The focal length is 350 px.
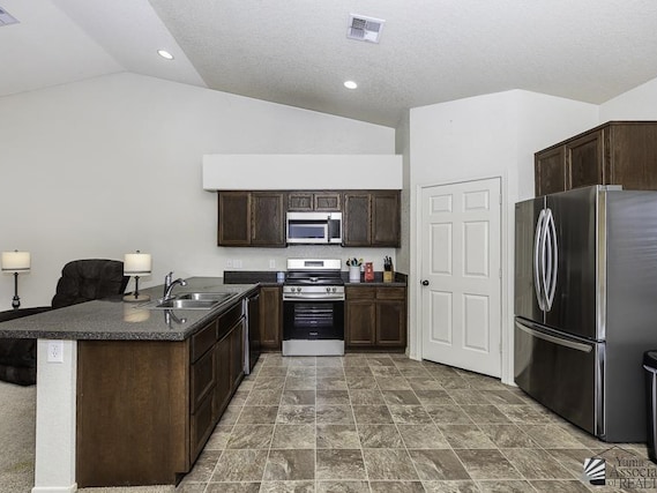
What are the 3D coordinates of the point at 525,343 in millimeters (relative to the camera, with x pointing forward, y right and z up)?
(3168, 1782, -876)

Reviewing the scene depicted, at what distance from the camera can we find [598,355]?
95.7 inches

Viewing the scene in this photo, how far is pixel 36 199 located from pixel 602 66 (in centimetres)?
673

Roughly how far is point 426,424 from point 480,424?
1.37 feet

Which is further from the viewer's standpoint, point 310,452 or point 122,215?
point 122,215

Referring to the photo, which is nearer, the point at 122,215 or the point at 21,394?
the point at 21,394

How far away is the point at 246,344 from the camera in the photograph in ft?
11.5

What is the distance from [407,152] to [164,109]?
3.42 metres

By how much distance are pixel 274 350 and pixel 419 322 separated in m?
1.81

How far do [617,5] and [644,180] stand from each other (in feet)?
3.93

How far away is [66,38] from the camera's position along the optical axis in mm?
3950

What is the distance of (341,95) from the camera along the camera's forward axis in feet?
13.7

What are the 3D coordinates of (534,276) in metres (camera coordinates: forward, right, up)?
(3.04, 1.78, -0.26)

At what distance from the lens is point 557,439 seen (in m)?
2.48

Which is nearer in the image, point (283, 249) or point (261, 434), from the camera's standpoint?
point (261, 434)

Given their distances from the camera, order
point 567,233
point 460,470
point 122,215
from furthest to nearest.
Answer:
point 122,215, point 567,233, point 460,470

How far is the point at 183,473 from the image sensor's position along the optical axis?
1.99 m

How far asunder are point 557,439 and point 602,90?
316 centimetres

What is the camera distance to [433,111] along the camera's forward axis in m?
4.03

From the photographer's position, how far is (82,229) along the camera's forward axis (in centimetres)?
485

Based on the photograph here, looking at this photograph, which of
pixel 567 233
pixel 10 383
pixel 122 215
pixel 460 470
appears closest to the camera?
pixel 460 470

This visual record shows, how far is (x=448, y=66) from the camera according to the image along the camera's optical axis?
3.23 m

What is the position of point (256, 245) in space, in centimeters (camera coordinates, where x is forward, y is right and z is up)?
(460, -95, 1)
